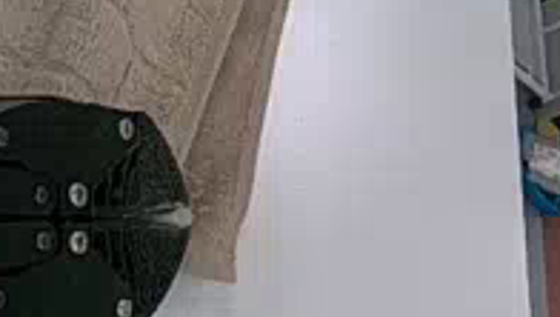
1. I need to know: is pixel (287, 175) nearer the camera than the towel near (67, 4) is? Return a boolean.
False
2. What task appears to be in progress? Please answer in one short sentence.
The robot appears to be handling a cloth, possibly to fold or spread it.
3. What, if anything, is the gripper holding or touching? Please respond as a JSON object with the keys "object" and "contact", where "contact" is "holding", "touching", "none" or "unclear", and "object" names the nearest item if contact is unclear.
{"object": "beige cloth", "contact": "unclear"}
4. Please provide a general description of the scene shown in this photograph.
A beige, textured cloth resembling a towel lies on a plain white surface, with a dark, rounded gripper fitted with screws visible at the left edge. Along the right edge, beyond the white surface, there are blurred background items, including something blue and white.
